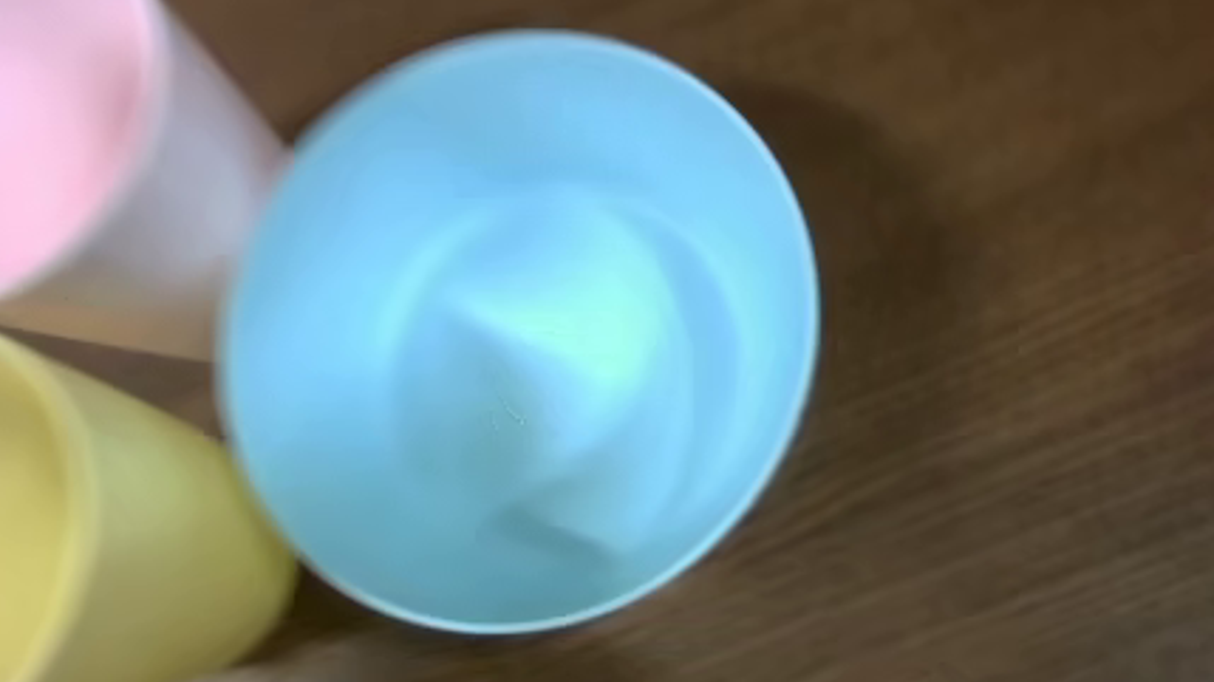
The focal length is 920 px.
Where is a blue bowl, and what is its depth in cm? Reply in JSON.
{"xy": [522, 335], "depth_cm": 22.5}
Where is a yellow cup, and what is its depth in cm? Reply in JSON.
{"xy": [24, 561], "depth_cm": 20.0}
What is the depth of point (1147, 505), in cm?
19.5
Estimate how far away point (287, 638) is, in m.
0.22
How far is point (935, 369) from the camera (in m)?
0.21
